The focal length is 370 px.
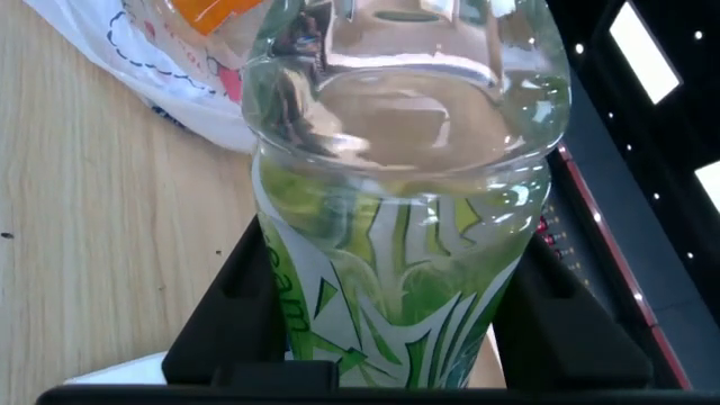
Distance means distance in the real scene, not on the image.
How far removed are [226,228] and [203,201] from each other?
0.03m

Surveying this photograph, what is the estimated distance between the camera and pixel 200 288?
10.30 inches

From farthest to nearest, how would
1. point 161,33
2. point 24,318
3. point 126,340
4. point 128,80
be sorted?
point 161,33 > point 128,80 > point 126,340 > point 24,318

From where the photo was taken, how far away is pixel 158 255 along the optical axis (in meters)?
0.24

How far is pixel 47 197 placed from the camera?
0.19 meters

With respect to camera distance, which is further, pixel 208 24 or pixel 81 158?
pixel 208 24

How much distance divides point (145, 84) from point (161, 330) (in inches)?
6.58

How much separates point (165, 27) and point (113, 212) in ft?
0.71

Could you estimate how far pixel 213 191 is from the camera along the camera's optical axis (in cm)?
31.9

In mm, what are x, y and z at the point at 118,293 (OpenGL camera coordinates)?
(-134, -51, -205)

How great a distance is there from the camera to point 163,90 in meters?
0.27

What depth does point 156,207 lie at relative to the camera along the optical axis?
25.4cm

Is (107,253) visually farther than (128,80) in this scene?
No

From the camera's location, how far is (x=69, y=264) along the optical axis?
0.19 m

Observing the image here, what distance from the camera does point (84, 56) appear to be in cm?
24.5

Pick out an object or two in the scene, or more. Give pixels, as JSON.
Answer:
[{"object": "bottle", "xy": [404, 204]}]

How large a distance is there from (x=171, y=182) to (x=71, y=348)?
133mm

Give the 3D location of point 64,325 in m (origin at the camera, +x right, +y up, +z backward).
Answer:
(-0.139, -0.059, -0.174)
